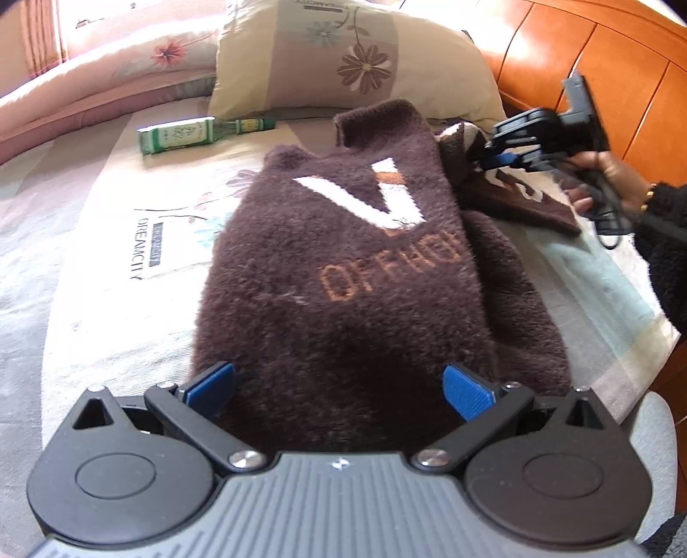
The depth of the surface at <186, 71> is 56.4 centimetres.
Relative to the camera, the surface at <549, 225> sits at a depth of 39.9 centimetres.
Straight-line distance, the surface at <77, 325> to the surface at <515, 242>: 51.0 centimetres.
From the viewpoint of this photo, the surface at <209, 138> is 45.7 centimetres away.
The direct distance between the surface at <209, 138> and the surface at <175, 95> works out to 32.7 centimetres.
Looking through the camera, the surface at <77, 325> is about 22.9 centimetres away.
